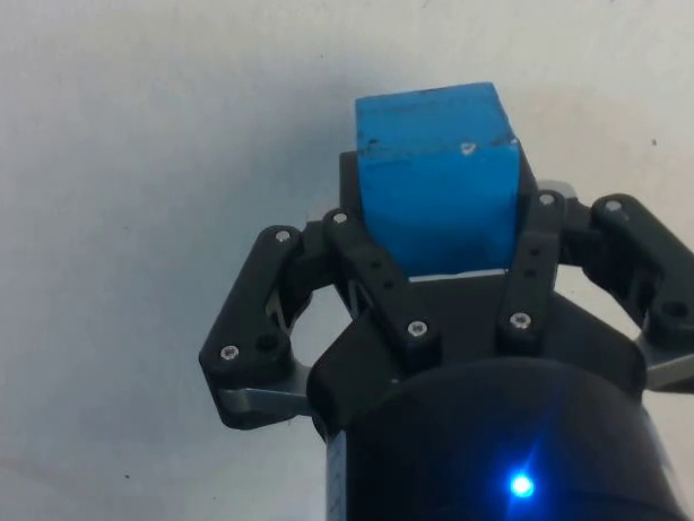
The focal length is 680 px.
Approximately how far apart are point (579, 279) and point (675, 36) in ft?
0.46

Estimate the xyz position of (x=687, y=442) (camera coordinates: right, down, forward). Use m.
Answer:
(0.239, 0.128, 0.483)

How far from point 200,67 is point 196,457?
0.28 meters

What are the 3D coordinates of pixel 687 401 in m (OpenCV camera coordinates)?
(0.227, 0.094, 0.460)

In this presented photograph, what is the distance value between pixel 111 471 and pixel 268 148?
11.29 inches

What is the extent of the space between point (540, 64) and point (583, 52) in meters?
0.02

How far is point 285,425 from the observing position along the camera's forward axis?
474 mm

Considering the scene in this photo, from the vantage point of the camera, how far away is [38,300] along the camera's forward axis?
0.41m

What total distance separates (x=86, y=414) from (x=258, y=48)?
11.06 inches

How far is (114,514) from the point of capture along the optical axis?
52.8 cm

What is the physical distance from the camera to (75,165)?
362 mm

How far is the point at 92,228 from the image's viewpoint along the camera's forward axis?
38.4cm

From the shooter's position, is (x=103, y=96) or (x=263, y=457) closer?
(x=103, y=96)

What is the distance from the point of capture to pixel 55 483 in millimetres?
507

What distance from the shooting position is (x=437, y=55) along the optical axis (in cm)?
32.9

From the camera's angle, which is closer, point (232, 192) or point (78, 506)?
point (232, 192)

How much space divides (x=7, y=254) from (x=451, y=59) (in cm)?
26.7

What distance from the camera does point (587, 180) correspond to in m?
0.37

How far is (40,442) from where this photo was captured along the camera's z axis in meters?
0.48

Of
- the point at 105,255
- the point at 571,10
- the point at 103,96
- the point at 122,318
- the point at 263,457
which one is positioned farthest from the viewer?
the point at 263,457

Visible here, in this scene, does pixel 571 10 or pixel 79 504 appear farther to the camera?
pixel 79 504

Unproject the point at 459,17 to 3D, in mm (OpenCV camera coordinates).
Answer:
(52, -111, 319)

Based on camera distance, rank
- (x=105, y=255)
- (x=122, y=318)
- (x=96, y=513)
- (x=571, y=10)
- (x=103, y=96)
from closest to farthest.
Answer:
1. (x=571, y=10)
2. (x=103, y=96)
3. (x=105, y=255)
4. (x=122, y=318)
5. (x=96, y=513)
